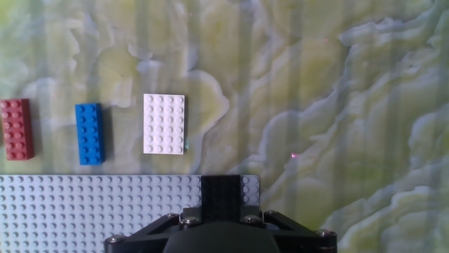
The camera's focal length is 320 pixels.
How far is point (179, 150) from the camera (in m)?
0.25
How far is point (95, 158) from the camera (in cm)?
24.6
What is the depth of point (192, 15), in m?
0.24
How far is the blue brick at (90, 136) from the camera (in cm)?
24.7
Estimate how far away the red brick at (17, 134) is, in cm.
24.5
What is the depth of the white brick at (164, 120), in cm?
25.6
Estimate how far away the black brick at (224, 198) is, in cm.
24.8
